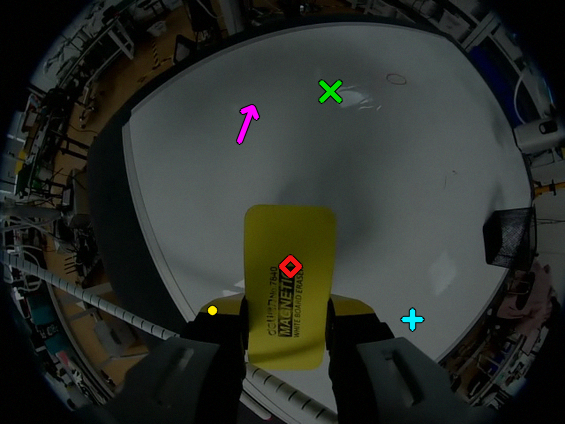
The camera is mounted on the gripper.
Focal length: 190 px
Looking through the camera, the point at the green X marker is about 17.3 centimetres away.
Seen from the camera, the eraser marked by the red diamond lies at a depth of 8.9 centimetres.
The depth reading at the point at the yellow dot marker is 7.4 centimetres.
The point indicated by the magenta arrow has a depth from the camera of 17.3 centimetres.
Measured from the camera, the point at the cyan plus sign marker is 15.9 centimetres away.
